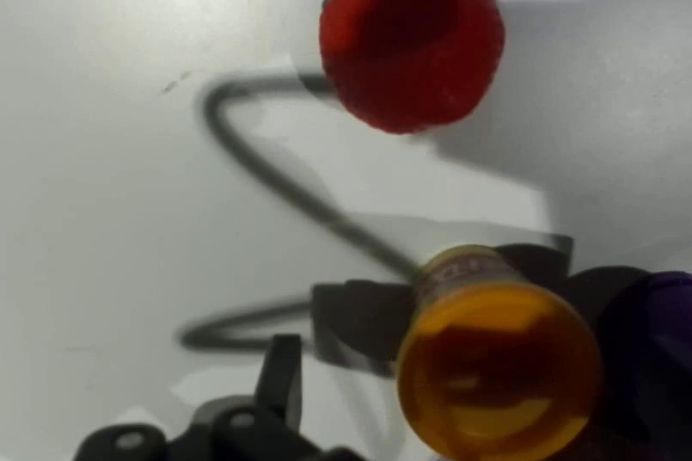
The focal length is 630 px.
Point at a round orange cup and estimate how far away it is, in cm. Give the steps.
Location: (498, 359)
Edge pixels: (415, 315), (579, 432)
Apparent size = √((579 - 415)² + (432 - 315)²) = 201 px
True size ≈ 5.2 cm
Depth = focal length × true size / apparent size = 630 × 5.2 / 201 = 16.3 cm
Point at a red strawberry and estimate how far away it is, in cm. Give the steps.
Location: (409, 15)
Edge pixels: (320, 45), (503, 45)
Apparent size = 503 - 320 = 183 px
True size ≈ 4.5 cm
Depth = focal length × true size / apparent size = 630 × 4.5 / 183 = 15.5 cm
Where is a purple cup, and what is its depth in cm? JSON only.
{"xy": [677, 308], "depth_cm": 18.5}
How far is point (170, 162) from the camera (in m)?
0.20
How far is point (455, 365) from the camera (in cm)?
16.2
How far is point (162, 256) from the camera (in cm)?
21.0
